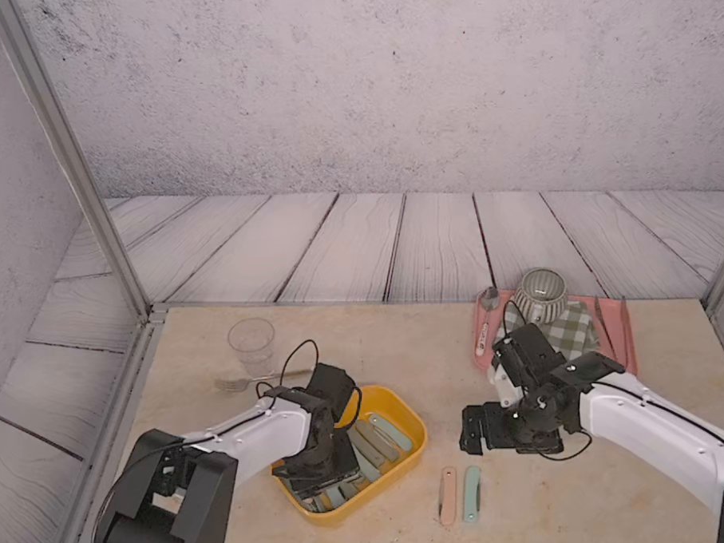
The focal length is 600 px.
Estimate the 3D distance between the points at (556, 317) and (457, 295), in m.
0.213
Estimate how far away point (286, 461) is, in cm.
88.6
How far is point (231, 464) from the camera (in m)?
0.522
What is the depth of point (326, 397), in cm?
79.6
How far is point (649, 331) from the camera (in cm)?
118.6
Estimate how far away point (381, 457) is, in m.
0.997
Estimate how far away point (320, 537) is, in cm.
92.0
